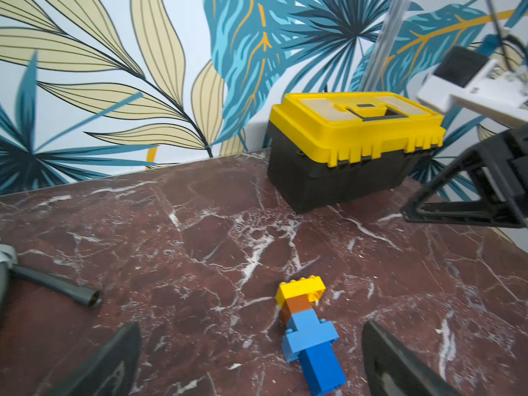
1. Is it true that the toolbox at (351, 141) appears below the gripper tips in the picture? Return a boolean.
False.
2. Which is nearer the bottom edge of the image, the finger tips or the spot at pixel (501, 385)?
The spot at pixel (501, 385) is nearer the bottom of the image than the finger tips.
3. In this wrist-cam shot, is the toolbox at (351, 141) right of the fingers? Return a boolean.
true
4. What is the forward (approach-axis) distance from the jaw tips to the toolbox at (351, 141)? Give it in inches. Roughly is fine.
12 in or so.
